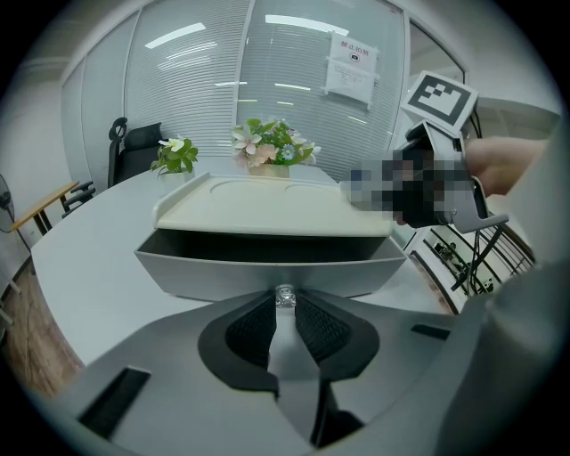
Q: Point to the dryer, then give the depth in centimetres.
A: I don't see any dryer in this image.
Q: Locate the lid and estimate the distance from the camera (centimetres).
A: (267,205), 14.0 centimeters
